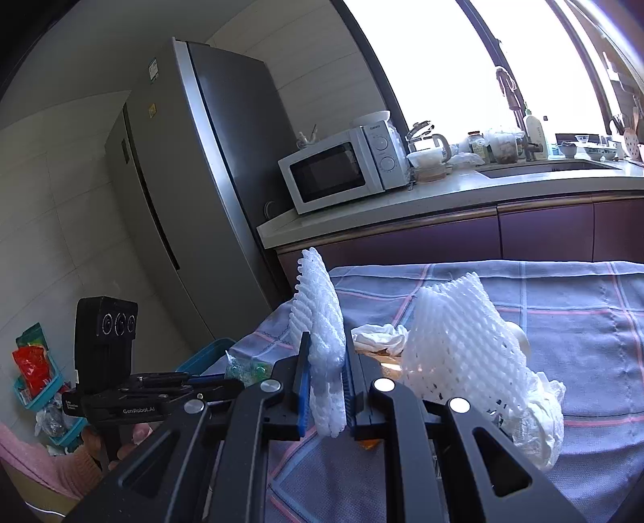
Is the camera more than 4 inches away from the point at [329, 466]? yes
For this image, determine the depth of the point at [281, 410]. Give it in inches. approximately 2.8 inches
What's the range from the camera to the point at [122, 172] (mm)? approximately 916 millimetres
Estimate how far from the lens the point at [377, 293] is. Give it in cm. approximately 40.3 centimetres
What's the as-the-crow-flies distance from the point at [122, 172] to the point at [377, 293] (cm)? approximately 142.1 centimetres
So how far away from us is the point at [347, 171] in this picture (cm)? approximately 81.7 centimetres
